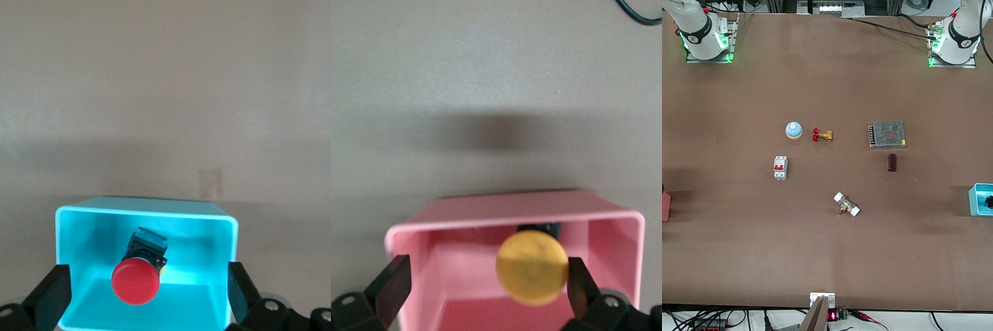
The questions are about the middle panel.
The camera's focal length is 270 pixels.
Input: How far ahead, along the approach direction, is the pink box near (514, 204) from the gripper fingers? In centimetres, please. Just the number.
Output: 2.4
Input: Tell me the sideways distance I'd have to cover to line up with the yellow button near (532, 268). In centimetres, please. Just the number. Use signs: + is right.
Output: 2.2
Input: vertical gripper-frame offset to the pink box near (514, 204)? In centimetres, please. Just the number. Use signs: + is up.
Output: 3.1
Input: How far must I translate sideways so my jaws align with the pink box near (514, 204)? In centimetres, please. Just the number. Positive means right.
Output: 1.5
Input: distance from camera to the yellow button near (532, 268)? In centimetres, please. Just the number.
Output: 13.8
